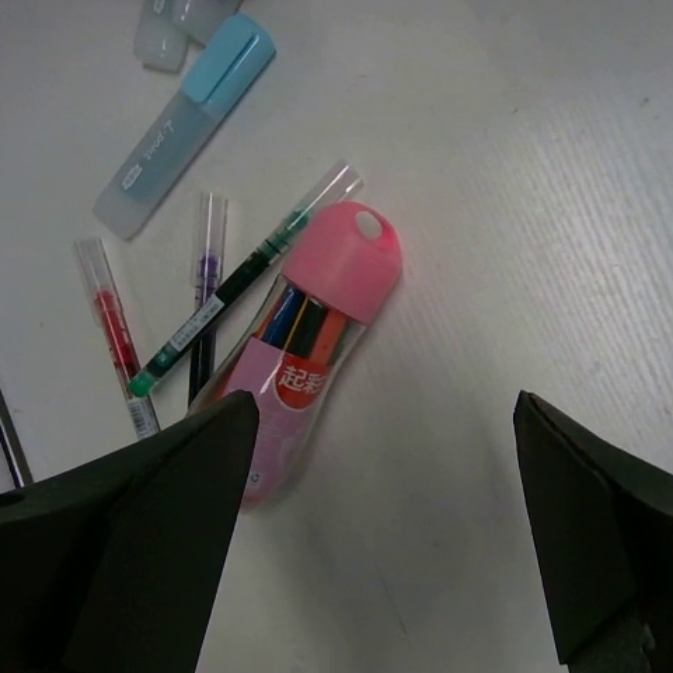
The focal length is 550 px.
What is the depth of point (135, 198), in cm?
25.8
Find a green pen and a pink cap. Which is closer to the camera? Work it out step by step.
Green pen: at (341, 182), depth ≈ 24.7 cm
Pink cap: at (344, 260), depth ≈ 21.3 cm
Compare the depths: 21.3 < 24.7
Answer: pink cap
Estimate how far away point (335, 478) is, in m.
0.25
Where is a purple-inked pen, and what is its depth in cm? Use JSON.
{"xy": [213, 204], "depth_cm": 25.6}
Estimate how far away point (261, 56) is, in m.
0.25
